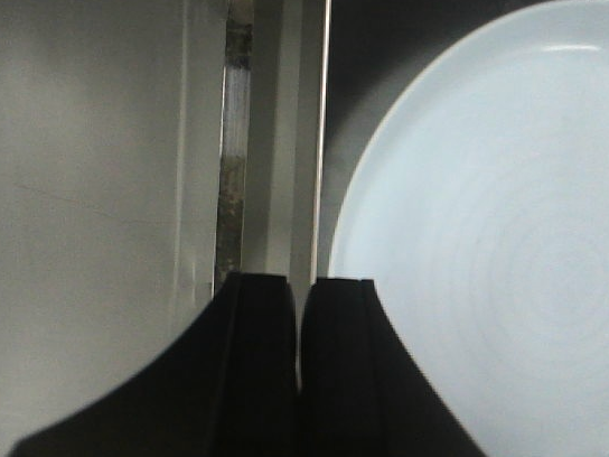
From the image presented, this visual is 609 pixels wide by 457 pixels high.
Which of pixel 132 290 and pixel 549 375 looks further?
pixel 132 290

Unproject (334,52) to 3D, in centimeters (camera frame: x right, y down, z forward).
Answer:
(1.0, -5.7, 17.4)

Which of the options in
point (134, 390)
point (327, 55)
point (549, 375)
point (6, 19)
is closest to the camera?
point (134, 390)

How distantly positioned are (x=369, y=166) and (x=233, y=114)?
2.011 ft

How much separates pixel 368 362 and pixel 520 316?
0.123m

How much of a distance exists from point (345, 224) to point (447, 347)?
0.053 meters

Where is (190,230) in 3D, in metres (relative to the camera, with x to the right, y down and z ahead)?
(-0.186, 0.003, 0.901)

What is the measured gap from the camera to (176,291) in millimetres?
913

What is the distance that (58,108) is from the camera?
2.795 ft

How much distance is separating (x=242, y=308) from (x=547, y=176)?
0.137m

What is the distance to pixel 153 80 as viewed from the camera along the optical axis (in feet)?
2.839

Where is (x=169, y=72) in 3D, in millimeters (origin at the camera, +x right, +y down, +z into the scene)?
(-216, -251, 868)

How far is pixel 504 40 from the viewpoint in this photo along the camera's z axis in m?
0.183

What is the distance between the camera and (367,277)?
0.178m

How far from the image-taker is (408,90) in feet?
0.579

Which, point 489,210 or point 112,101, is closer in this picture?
point 489,210

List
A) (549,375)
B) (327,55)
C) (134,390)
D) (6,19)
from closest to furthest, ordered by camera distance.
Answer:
(134,390)
(327,55)
(549,375)
(6,19)

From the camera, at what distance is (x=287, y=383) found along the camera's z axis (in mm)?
83

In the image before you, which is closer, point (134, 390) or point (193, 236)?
point (134, 390)

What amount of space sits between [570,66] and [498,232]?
6.2 cm

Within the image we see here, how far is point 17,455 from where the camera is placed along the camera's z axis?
0.058 m

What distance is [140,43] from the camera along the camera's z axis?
85.4 centimetres

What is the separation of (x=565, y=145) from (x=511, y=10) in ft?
0.163
